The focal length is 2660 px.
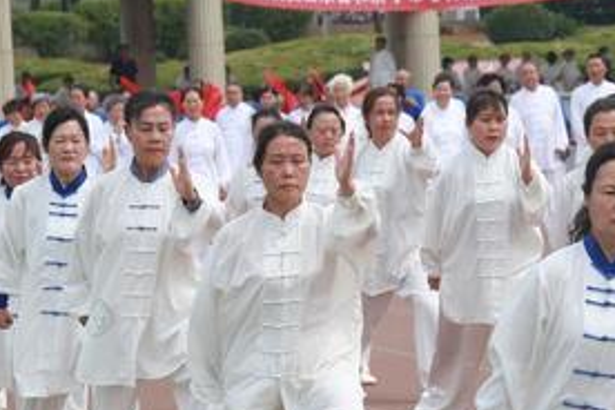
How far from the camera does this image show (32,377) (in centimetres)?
1268

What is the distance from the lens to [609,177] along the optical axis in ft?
27.0

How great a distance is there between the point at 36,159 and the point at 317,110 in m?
1.78

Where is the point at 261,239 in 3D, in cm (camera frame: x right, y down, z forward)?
(-18, 13, 1023)

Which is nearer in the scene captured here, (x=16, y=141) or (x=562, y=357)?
(x=562, y=357)

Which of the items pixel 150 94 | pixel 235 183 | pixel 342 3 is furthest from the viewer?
pixel 342 3

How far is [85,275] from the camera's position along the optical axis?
11.9 meters

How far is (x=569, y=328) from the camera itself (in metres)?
8.16

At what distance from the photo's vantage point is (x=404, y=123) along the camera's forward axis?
18140 millimetres

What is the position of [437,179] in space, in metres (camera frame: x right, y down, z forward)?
(0.73, -0.14, 14.96)

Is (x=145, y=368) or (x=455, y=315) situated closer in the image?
(x=145, y=368)

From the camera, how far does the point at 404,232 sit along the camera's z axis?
16293 mm

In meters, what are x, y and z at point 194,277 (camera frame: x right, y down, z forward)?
(-0.50, 0.32, 11.76)

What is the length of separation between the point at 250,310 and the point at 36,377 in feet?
9.11

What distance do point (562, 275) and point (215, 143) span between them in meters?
16.3

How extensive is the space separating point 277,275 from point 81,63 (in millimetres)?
39763

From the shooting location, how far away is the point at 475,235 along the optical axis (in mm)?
14531

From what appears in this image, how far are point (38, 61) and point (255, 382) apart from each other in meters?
39.5

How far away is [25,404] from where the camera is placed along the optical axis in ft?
42.3

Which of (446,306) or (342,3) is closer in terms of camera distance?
(446,306)

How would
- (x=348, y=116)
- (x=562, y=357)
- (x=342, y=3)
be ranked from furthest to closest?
(x=342, y=3), (x=348, y=116), (x=562, y=357)

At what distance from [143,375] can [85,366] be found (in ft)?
0.84

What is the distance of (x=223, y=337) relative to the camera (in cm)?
1029
